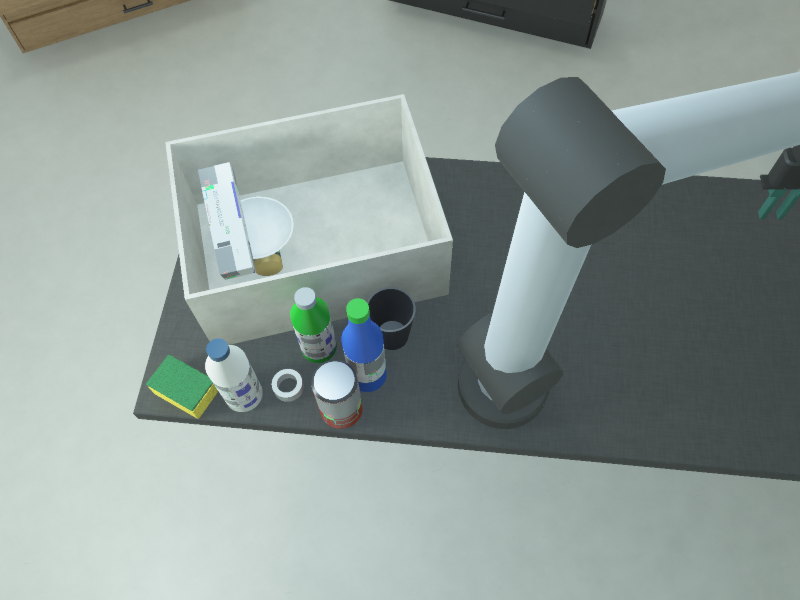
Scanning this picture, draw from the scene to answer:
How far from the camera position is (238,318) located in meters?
1.15

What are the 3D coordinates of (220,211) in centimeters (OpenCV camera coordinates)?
(-28.5, -14.0, 117.0)

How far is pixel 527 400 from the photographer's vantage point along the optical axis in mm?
1073

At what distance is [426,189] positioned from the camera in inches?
46.77

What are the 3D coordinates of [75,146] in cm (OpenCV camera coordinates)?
(-101.2, -47.9, 230.0)

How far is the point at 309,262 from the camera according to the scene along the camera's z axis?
1.28 metres

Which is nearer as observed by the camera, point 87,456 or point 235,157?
point 235,157

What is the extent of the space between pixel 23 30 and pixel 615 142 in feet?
7.87

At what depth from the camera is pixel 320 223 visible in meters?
1.32

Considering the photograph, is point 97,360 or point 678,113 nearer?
point 678,113

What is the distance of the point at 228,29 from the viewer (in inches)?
99.56

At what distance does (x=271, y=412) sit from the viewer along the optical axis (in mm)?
1157

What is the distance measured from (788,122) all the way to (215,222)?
80.5 cm

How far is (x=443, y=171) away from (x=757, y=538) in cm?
113.7

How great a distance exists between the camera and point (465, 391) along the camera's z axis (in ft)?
3.71

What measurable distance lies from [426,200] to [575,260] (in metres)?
0.48

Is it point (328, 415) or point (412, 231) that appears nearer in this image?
point (328, 415)
